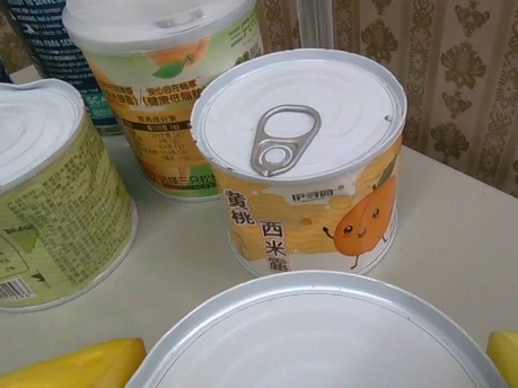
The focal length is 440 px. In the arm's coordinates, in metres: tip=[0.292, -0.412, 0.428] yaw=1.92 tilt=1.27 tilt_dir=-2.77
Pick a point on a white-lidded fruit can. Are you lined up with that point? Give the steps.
White-lidded fruit can: at (297, 130)
Going straight down, the gripper lands at: (318, 358)
Gap right in the image ≈ -0.006 m
Gap up in the image ≈ 0.077 m
Image right, in the arm's axes = (cos(yaw), sin(yaw)) = (cos(1.92), sin(1.92)) = (-0.342, 0.940)
Image up, in the arm's axes = (-sin(yaw), cos(yaw)) = (-0.940, -0.342)
Move = gap right × image right + gap up × image up = -0.006 × (-0.342, 0.940) + 0.077 × (-0.940, -0.342) = (-0.070, -0.032) m
New position = tip + move = (0.292, -0.412) + (-0.070, -0.032) = (0.222, -0.444) m
Distance to move = √((-0.070)² + (-0.032)²) = 0.077 m
Lined up (within 0.02 m)? 0.077 ≥ 0.02, so no
